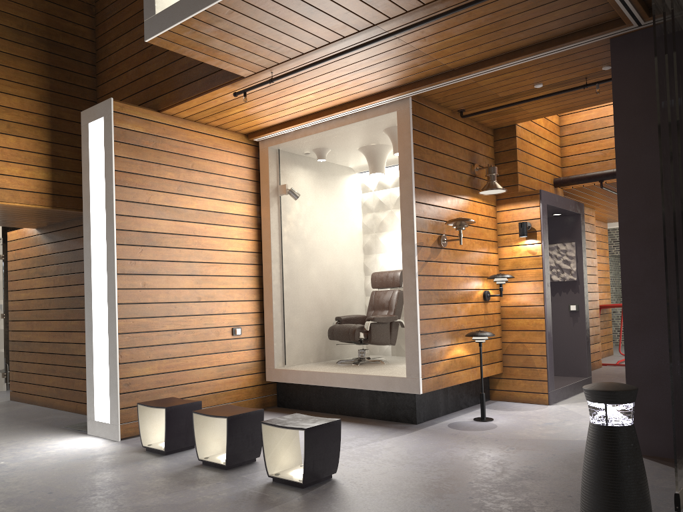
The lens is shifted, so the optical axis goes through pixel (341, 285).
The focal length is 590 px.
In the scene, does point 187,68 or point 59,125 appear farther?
point 59,125

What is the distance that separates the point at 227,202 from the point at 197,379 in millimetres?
1885

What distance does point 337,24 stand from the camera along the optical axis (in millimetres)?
4026

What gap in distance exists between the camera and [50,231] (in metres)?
7.18

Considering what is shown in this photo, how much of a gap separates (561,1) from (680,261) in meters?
1.87

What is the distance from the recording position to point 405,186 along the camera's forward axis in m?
5.39

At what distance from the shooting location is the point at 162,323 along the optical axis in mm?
5631

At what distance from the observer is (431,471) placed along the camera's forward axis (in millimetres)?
4011

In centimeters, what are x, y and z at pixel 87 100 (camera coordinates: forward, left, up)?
(641, 276, 201)

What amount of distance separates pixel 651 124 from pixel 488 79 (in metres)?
1.46

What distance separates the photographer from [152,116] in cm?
565

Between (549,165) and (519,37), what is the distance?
3.22m

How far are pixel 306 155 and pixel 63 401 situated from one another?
4.07 metres

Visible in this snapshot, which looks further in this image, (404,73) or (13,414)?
(13,414)

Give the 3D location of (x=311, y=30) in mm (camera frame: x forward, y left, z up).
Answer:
(4102, 206, 1773)

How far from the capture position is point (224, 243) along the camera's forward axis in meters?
6.25

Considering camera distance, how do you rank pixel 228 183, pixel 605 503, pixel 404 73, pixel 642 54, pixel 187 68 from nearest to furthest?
pixel 605 503, pixel 642 54, pixel 404 73, pixel 187 68, pixel 228 183

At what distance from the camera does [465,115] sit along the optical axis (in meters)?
5.91

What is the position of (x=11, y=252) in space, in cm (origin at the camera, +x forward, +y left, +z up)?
(792, 443, 45)

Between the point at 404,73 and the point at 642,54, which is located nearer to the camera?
the point at 642,54

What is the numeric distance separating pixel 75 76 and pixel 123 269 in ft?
8.04

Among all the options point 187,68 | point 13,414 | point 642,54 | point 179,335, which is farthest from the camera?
point 13,414

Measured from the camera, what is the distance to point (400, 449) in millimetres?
4630
